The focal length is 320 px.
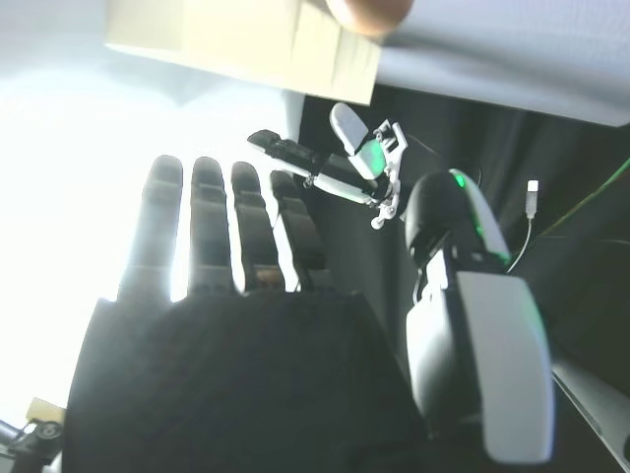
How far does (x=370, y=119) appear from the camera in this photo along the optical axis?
2.838 ft

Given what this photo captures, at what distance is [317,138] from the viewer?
82.7cm

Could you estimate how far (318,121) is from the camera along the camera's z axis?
820 millimetres
